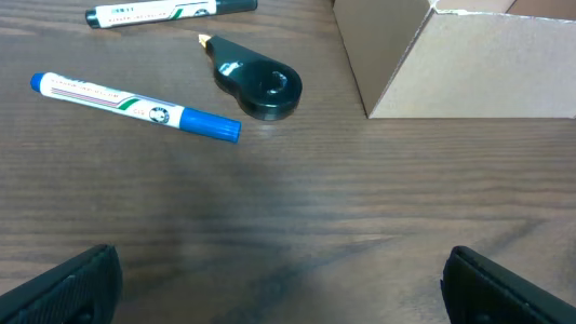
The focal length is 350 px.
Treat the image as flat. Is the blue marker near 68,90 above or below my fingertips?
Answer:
above
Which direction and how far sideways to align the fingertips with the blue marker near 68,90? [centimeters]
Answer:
left: 13.5
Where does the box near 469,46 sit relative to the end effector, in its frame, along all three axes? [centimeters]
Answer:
right: 11.5, up: 3.1 and forward: 14.2
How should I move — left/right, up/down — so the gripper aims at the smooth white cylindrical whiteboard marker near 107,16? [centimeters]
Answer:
left: 13.2 and up: 4.0
